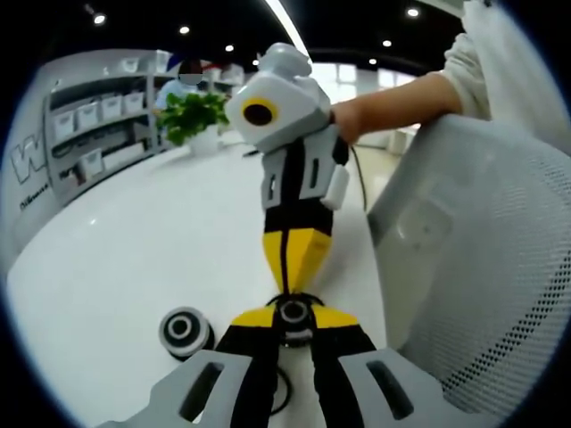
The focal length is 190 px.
(1) how about the wheel @ (293, 310), is it farther than 73 millimeters from the camera
(yes/no)
Solution: yes
(2) Give me the range from the camera to the spot at (245, 235).
Solution: about 233 millimeters
(3) is the spot at (344, 86) further away than 2000 millimeters from cam
(yes/no)
Solution: yes
(4) In this picture, how far from the camera is the spot at (351, 245)?
Solution: about 213 millimeters
(5) Compare the depth of the spot at (293, 346) and the spot at (162, 147); which is closer to the camera?
Solution: the spot at (293, 346)
(6) I'd like to know which is nearer the camera: the spot at (241, 261) or the spot at (262, 217).
Solution: the spot at (241, 261)
(7) How much is the distance from the spot at (245, 235) to the spot at (241, 261)?
Solution: about 47 millimeters
